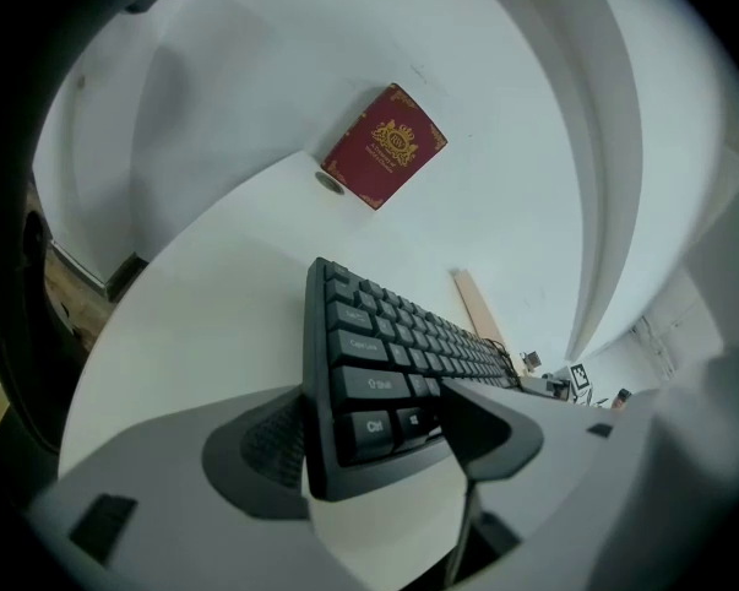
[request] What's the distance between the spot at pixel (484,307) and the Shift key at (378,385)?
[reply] 49.1 centimeters.
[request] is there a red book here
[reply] Yep.
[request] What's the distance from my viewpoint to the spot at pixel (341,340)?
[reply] 9.7 centimeters.
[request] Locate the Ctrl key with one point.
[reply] (373,427)
